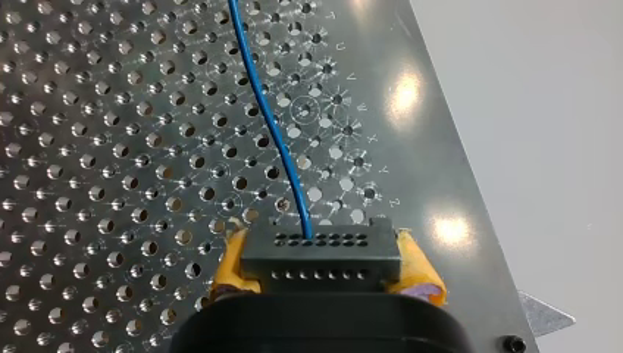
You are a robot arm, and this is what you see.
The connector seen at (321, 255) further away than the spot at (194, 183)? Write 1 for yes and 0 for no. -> 0
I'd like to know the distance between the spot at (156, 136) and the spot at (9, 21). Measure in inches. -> That's roughly 4.6 inches.
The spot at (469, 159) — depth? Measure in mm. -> It's roughly 271 millimeters from the lens.
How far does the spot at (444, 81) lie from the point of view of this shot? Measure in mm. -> I'd say 275 millimeters.
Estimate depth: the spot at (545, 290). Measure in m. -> The spot at (545, 290) sits about 0.266 meters away.
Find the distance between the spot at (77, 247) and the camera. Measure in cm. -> It's 25.4 centimeters away.
